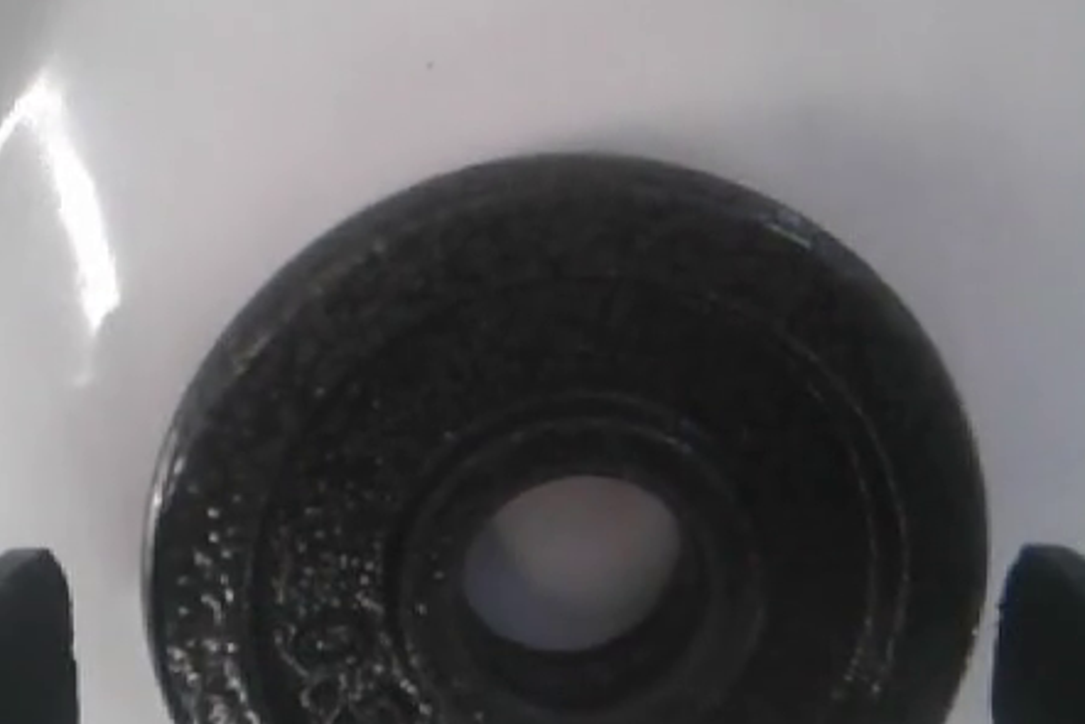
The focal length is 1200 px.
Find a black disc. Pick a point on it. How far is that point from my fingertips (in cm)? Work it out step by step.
Where the fingertips would meet: pixel (540, 633), depth ≈ 12.0 cm
Black disc: pixel (514, 327), depth ≈ 12.5 cm
Ahead = object depth − fingertip depth = 12.5 − 12.0 = 0.5 cm
Right of the fingertips ≈ -0.3 cm
Down from the fingertips ≈ -3.0 cm
Straight-line distance = √(ahead² + right² + down²) = √(0.5² + (-0.3)² + (-3.0)²) = 3.1 cm
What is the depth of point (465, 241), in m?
0.123
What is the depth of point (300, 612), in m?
0.129
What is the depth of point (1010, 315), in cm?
14.9
